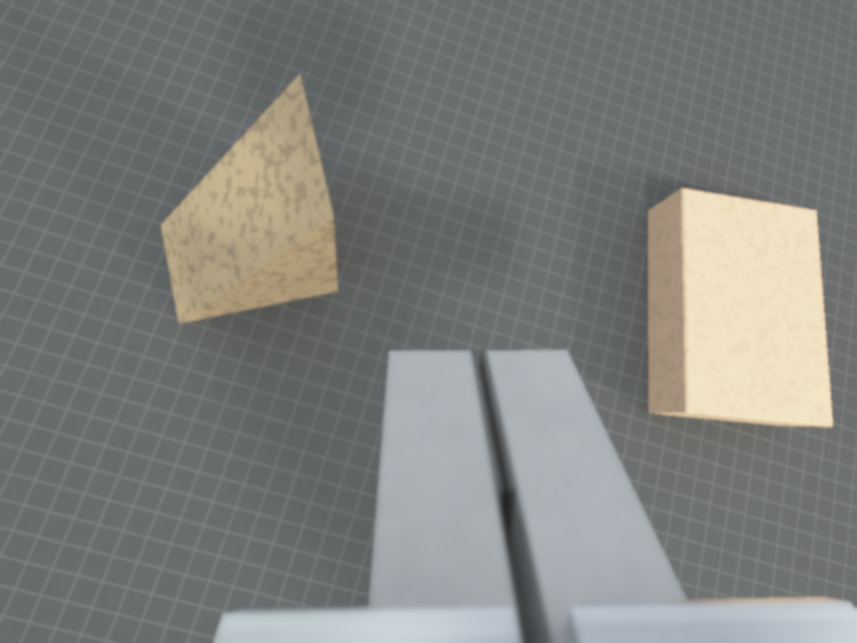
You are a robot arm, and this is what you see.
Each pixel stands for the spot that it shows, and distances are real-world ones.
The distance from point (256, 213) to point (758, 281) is 20 centimetres.
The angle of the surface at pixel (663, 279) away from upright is 0°.
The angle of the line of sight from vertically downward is 14°.
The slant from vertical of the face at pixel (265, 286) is 0°.
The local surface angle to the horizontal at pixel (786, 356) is 0°.
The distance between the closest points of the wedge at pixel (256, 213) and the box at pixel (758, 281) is 14 centimetres.
